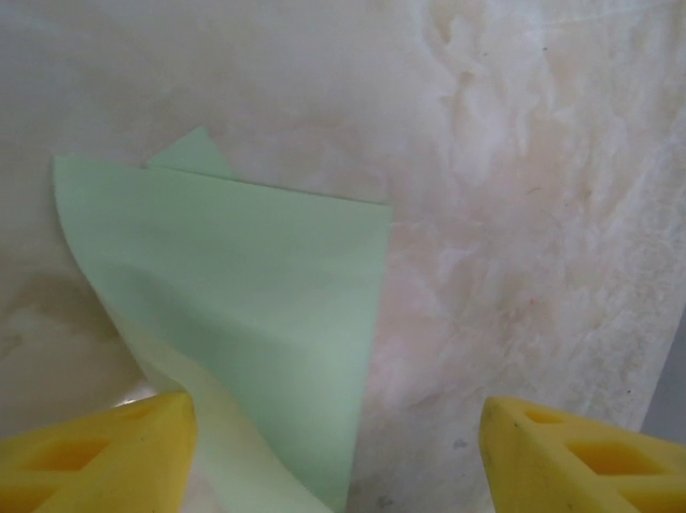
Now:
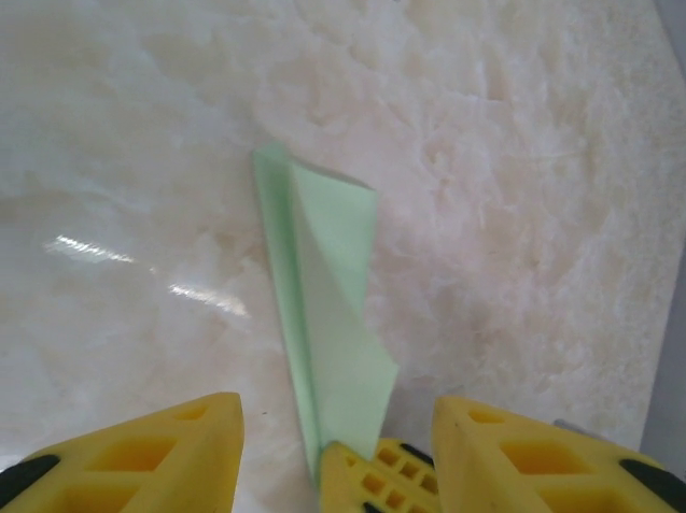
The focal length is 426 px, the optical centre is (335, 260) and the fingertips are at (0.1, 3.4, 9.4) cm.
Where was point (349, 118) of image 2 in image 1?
out of view
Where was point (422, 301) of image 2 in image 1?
[426, 292]
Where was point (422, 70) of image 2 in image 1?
out of view
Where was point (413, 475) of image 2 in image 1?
out of view
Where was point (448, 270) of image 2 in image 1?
[467, 233]
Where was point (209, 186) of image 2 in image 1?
out of view
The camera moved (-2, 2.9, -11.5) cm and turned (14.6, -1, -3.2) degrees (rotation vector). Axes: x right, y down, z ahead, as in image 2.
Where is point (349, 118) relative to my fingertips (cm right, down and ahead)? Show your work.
Same point in image 1: out of view, so can't triangulate
Depth by eye ≈ 22.2 cm
Right of the camera = (x - centre x) * depth / focal length = (349 - 335) * 22.2 / 426 = 0.7 cm
Down from the camera = (y - centre y) * depth / focal length = (118 - 260) * 22.2 / 426 = -7.4 cm
Offset = (right, down, depth) - fingertips = (0.7, -7.4, 22.2) - (0.1, 3.4, 9.4) = (0.6, -10.8, 12.8) cm
Between the fingers? no
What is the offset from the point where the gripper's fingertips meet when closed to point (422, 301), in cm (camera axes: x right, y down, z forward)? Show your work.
Same point in image 1: (426, 292)
Lens distortion: small
Corrected for the turn = (426, 292) rotated by (-14.6, 1, 3.2) degrees = (434, 412)
Disparity in y = 412 - 301 = 111 px
Pixels from centre = 412 - 260 = 152 px
Depth = (focal length * move down - pixels from centre * move ahead) / disparity = (426 * 2.9 - 152 * (-11.5)) / 111 = (1235.4 - (-1748)) / 111 = 2983.4 / 111 = 26.9 cm
Right of the camera = (x - centre x) * depth / focal length = (422 - 335) * 26.9 / 426 = 5.5 cm
Down from the camera = (y - centre y) * depth / focal length = (301 - 260) * 26.9 / 426 = 2.6 cm
Offset = (right, down, depth) - fingertips = (5.5, 2.6, 26.9) - (0.1, 3.4, 9.4) = (5.4, -0.8, 17.5) cm
Between the fingers? no
